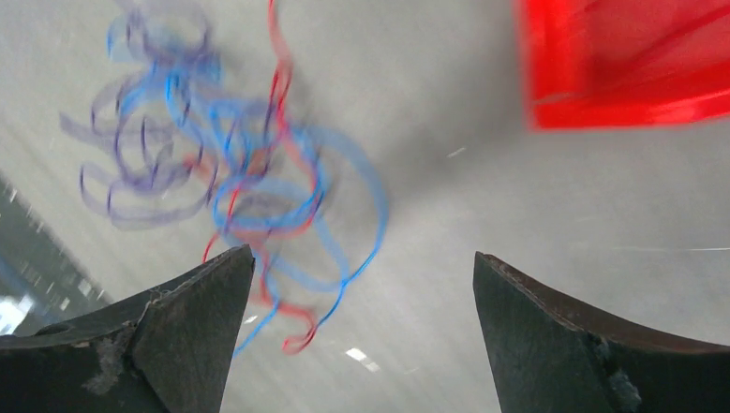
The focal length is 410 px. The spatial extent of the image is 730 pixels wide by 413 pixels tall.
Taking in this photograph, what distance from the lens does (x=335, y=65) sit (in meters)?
0.246

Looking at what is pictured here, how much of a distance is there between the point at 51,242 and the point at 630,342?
389 mm

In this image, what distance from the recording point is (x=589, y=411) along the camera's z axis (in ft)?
0.232

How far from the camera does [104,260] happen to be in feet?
1.040

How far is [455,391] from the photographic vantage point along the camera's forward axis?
0.293 meters

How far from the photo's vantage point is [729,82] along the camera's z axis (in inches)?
6.00

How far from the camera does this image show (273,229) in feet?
0.930

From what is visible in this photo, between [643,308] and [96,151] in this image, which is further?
[96,151]

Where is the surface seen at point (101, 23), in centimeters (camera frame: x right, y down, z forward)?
(-17.2, -11.9, 26.5)

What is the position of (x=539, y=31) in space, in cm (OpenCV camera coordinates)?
(8.2, -8.3, 19.0)

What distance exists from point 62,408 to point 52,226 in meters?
0.326

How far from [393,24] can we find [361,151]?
2.99 inches

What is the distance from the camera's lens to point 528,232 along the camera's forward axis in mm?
253

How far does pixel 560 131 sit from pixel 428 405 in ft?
0.704

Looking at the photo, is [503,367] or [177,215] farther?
[177,215]

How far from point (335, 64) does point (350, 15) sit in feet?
0.093

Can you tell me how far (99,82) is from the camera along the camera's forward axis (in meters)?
0.277

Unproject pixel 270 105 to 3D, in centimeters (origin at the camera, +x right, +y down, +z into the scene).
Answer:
(-6.0, -6.5, 26.0)

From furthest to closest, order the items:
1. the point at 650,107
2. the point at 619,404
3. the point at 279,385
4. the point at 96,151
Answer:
the point at 279,385 → the point at 96,151 → the point at 650,107 → the point at 619,404

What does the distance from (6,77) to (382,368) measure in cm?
34.1

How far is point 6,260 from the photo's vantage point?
33.3 centimetres

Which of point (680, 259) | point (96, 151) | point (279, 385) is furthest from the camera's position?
point (279, 385)

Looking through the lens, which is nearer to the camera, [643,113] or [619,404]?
[619,404]
